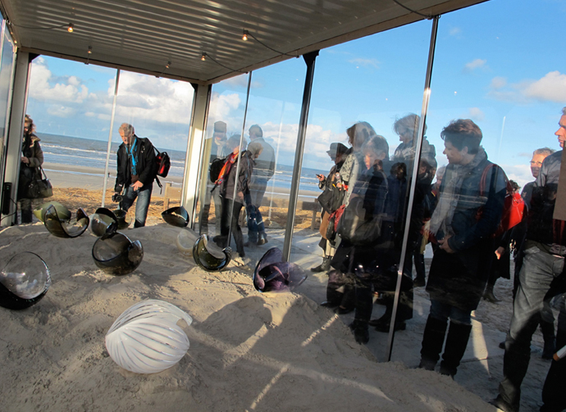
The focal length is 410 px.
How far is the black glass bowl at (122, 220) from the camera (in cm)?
639.1
